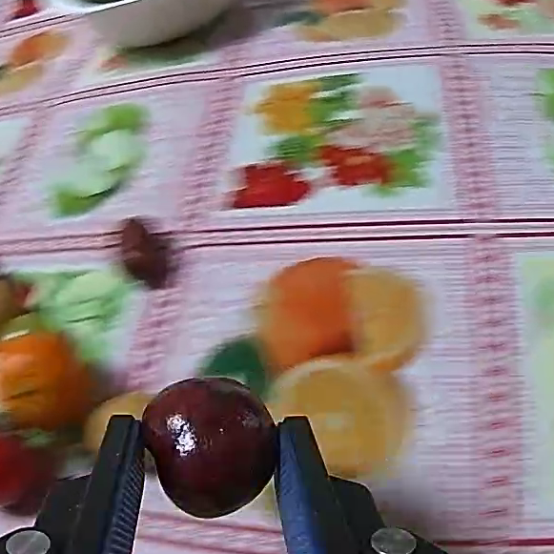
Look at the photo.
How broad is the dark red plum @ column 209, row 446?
3 cm
